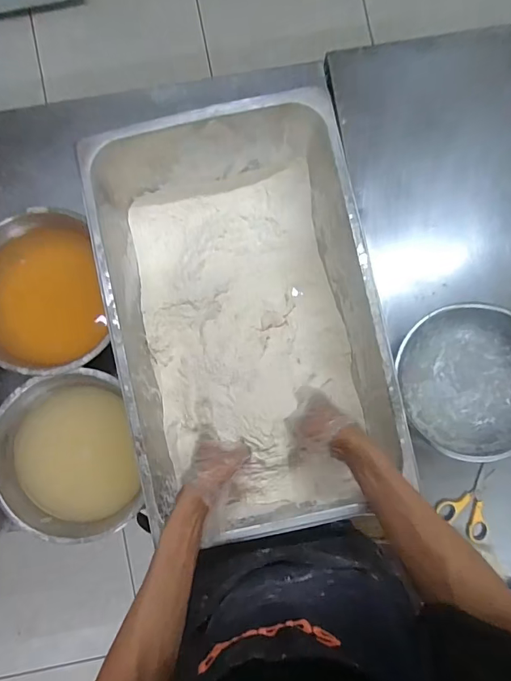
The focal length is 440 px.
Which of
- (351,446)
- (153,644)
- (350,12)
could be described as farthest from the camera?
(350,12)

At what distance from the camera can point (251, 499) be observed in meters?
0.59

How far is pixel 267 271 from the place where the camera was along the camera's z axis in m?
0.72

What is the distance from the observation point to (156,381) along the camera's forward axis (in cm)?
62.7

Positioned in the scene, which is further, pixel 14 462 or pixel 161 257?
pixel 161 257

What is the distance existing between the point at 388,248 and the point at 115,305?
1.445ft

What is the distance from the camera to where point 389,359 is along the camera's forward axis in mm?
531

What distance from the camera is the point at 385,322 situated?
2.320 feet

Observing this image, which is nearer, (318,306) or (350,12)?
(318,306)

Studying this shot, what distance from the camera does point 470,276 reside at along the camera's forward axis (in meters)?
0.71

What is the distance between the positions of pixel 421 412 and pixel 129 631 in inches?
19.78

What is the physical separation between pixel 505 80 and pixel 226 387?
679 millimetres

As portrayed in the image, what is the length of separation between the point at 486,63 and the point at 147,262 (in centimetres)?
63.0

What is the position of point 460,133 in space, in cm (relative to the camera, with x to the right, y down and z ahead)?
(33.2, -32.8, 76.1)

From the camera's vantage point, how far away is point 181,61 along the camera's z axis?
7.249 ft

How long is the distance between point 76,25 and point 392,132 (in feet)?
5.92

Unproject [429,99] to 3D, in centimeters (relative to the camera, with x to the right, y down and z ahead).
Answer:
(28.0, -38.0, 76.5)

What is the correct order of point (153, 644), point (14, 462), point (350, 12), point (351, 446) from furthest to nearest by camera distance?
point (350, 12) → point (14, 462) → point (351, 446) → point (153, 644)

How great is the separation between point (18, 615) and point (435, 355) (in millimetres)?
1593

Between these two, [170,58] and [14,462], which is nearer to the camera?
[14,462]

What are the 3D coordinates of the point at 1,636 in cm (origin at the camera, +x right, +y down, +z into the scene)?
(-86.9, 101.1, 135.6)

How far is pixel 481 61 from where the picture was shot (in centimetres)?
77.1

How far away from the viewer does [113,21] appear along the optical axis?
80.46 inches
